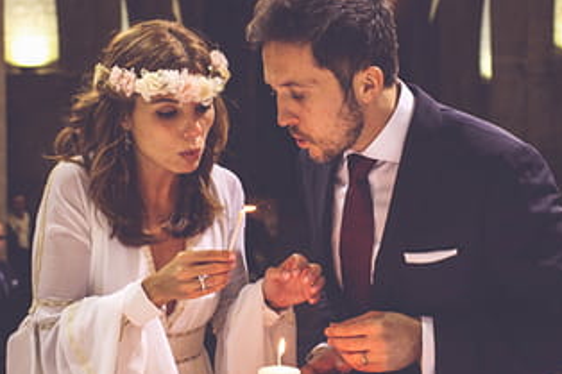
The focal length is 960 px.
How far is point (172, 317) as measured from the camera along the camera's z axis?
2.55m

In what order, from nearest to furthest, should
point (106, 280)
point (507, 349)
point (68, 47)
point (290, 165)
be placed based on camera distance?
point (507, 349), point (106, 280), point (68, 47), point (290, 165)

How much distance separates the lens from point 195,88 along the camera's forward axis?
2.44 metres

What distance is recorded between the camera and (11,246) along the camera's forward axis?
35.1 feet

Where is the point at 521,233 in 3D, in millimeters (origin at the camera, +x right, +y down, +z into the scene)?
(536, 103, 2136)

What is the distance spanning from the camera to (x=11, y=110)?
13.9m

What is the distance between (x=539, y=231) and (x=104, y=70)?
1195 mm

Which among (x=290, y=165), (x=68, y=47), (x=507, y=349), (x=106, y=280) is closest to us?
(x=507, y=349)

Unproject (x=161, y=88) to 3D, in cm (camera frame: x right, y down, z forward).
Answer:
(-30, -25, 243)

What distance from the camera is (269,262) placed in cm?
676

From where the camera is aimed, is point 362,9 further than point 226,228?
No

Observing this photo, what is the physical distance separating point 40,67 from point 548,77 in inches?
290

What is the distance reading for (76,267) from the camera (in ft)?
8.09

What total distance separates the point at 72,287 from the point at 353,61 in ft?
3.02

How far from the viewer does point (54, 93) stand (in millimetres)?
13972

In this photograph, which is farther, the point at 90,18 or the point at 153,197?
the point at 90,18

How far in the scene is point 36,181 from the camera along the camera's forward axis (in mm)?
13985

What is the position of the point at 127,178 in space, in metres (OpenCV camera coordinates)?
(-0.40, -0.02, 2.49)

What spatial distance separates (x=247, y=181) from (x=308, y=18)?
2511cm

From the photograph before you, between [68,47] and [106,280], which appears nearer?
[106,280]

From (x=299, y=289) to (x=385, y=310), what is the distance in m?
0.21

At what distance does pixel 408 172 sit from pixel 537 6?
1178cm

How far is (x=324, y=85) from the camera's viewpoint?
222cm
